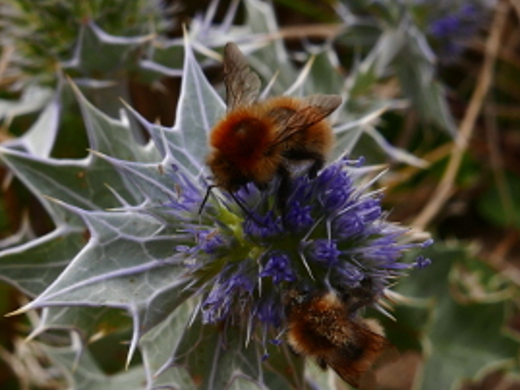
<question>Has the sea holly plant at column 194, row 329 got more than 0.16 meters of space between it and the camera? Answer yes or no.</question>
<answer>no</answer>
